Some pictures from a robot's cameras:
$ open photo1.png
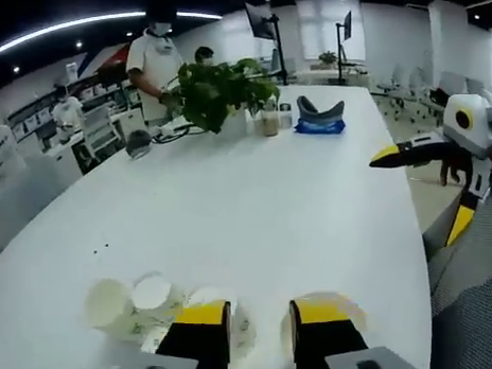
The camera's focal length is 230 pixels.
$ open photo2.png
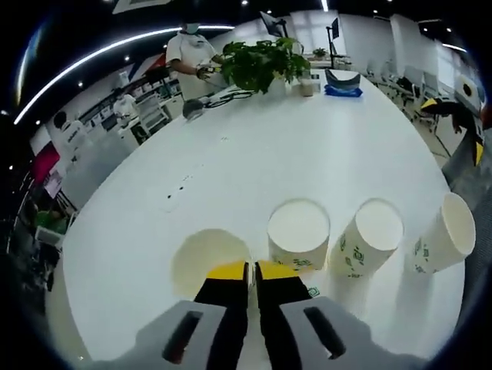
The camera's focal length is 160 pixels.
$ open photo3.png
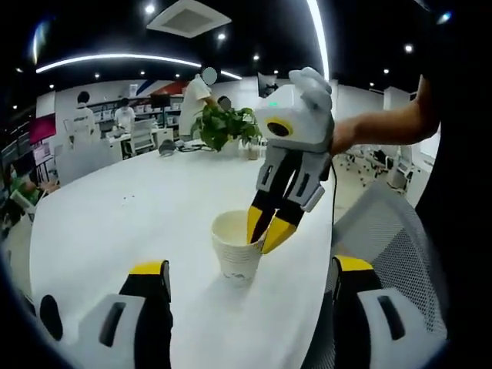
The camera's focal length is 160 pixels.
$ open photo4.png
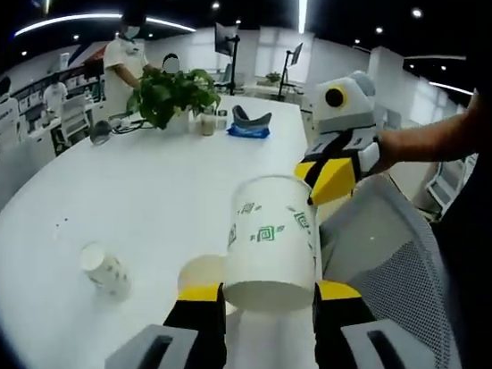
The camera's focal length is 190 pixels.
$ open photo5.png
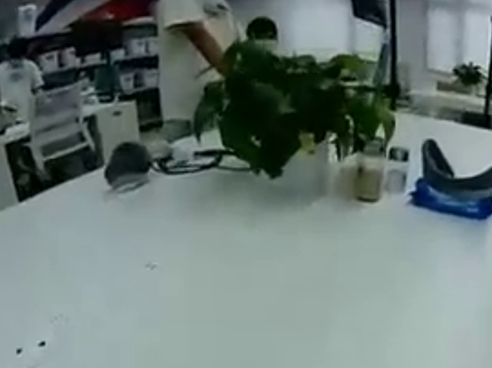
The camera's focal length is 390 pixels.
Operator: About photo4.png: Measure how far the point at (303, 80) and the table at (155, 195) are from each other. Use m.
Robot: A straight line from the point at (303, 80) to the table at (155, 195) would be 5.386 m long.
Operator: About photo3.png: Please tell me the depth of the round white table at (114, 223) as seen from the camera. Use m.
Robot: The estimated depth of the round white table at (114, 223) from the camera is 0.334 m.
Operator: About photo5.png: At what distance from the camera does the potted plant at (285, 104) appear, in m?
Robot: The depth of the potted plant at (285, 104) is 0.657 m.
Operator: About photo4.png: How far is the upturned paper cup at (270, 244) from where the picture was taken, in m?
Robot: The scene depth at the upturned paper cup at (270, 244) is 0.100 m.
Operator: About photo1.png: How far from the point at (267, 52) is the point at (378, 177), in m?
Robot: Between the point at (378, 177) and the point at (267, 52), the distance is 5.479 m.
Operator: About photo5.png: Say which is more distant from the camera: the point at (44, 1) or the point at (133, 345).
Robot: Of the point at (44, 1) and the point at (133, 345), the camera is farther from the point at (44, 1).
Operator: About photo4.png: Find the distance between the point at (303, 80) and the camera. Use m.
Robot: The point at (303, 80) lies at roughly 4.556 m from the camera.
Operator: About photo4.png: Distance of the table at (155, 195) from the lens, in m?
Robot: Measured from the camera, the table at (155, 195) is 0.430 m away.
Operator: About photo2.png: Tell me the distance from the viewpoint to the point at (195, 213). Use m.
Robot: The z-distance from the camera to the point at (195, 213) is 0.277 m.
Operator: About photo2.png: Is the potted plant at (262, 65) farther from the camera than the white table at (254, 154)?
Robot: Yes.
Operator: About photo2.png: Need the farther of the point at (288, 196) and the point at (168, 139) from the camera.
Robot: Comparing the point at (288, 196) with the point at (168, 139), the object at greater depth is the point at (168, 139).
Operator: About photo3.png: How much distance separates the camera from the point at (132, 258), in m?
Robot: The camera sees the point at (132, 258) at a depth of 0.249 m.
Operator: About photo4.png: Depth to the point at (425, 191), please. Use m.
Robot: The depth of the point at (425, 191) is 1.546 m.
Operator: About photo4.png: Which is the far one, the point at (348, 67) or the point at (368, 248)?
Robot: When the point at (348, 67) and the point at (368, 248) are compared by camera distance, the farther is the point at (348, 67).
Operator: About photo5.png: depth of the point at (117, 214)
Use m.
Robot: Along the camera's viewing axis, the point at (117, 214) is 0.762 m out.
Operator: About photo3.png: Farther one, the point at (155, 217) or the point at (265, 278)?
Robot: Between the point at (155, 217) and the point at (265, 278), the one lying at greater depth is the point at (155, 217).
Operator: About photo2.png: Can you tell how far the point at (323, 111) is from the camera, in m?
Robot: Measured from the camera, the point at (323, 111) is 0.463 m away.
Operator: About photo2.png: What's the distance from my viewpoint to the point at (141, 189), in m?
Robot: Measured from the camera, the point at (141, 189) is 0.390 m away.
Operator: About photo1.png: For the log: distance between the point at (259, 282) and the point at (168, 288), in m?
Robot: The point at (259, 282) and the point at (168, 288) are 0.138 m apart.
